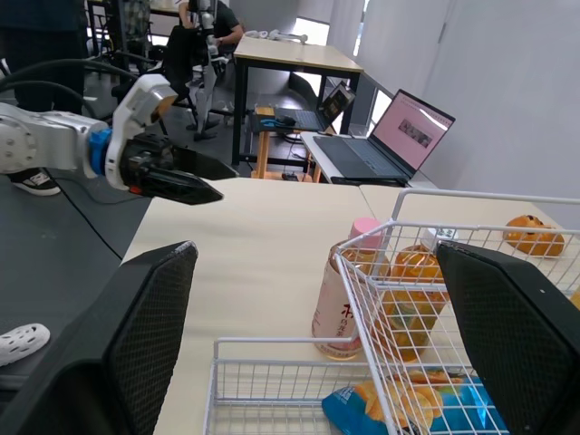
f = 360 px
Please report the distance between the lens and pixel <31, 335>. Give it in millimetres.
Roughly 1099 mm.
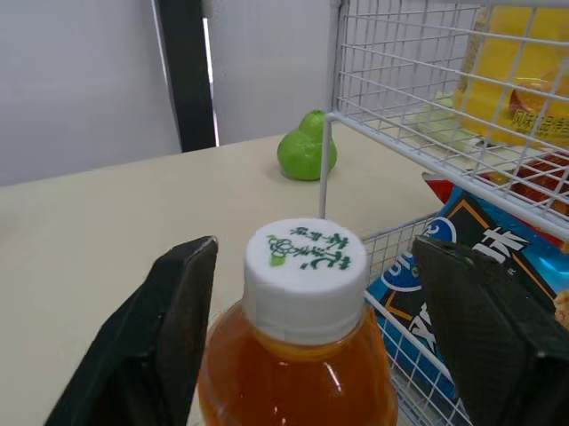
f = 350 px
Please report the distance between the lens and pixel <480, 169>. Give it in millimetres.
Roughly 129 mm.
